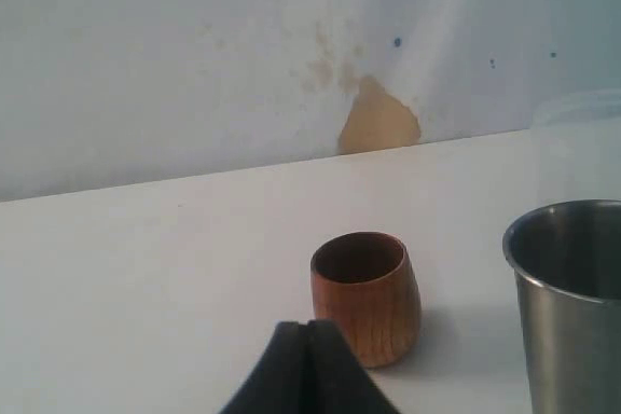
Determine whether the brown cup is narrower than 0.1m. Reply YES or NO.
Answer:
YES
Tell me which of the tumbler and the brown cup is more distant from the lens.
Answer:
the brown cup
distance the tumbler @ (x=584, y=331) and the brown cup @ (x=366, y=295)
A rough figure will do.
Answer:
about 0.13m
